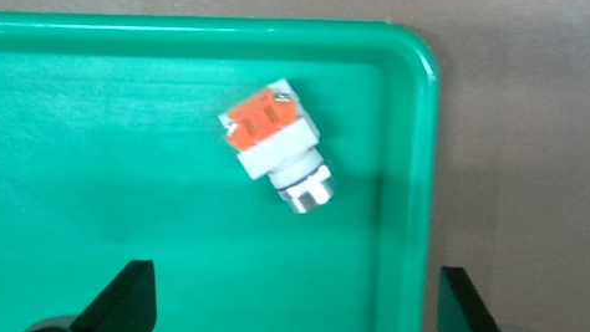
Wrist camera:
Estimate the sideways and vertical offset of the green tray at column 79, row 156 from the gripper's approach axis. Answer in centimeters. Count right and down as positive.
[-12.3, -3.0]

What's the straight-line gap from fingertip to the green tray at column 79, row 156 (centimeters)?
16.0

